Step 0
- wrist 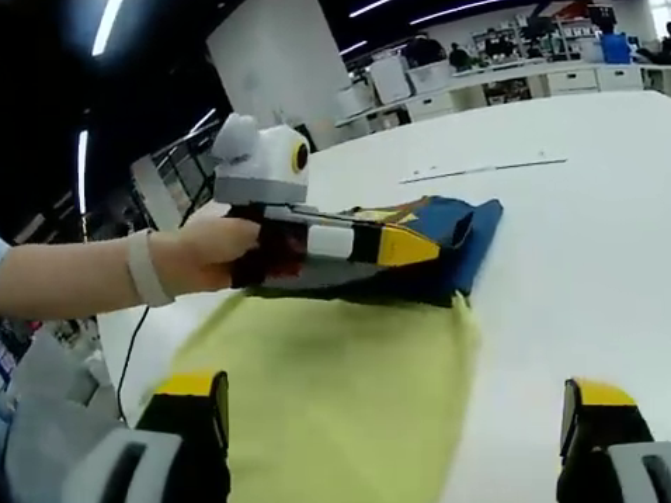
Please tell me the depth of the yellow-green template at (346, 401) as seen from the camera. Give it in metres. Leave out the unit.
0.19
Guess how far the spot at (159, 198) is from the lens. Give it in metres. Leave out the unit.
5.08
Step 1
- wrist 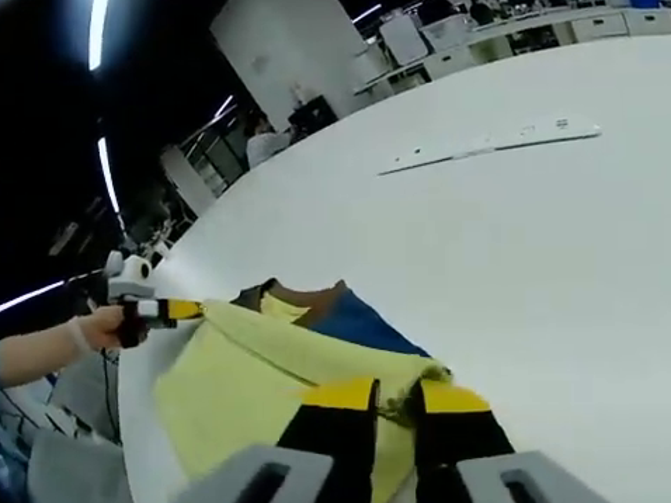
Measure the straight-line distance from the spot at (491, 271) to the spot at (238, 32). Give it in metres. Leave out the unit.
3.53
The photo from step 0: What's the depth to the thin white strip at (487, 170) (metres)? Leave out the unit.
0.40
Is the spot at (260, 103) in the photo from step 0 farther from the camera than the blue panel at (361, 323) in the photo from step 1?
yes
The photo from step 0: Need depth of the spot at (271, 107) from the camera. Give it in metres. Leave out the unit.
2.74
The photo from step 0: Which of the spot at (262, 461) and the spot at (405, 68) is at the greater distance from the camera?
spot at (405, 68)
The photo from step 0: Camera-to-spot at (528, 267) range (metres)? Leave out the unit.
0.22
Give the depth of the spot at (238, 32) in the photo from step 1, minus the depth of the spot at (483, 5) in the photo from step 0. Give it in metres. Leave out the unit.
-1.22
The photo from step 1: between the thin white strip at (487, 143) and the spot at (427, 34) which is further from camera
spot at (427, 34)
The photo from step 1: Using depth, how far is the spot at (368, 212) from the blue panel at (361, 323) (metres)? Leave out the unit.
0.17
